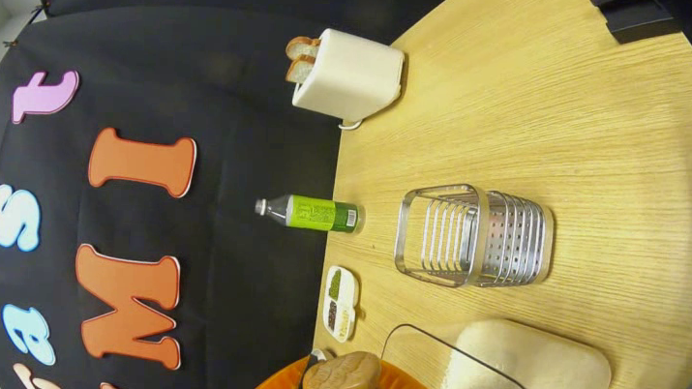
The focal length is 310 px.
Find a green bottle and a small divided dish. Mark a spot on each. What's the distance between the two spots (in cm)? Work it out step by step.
Green bottle: at (311, 213), depth ~ 55.2 cm
Small divided dish: at (340, 303), depth ~ 63.0 cm
Offset in the image plane ~ 21.9 cm
Depth offset = 63.0 - 55.2 = 7.8 cm
Distance = sqrt(offset in the image plane**2 + depth offset**2) = sqrt(21.9**2 + 7.8**2) = 23.2 cm
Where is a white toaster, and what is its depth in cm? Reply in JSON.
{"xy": [345, 74], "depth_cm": 42.5}
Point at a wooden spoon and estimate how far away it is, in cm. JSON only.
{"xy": [342, 385], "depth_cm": 9.6}
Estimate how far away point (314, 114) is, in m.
0.83
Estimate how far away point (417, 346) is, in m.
0.37
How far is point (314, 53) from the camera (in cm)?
43.0
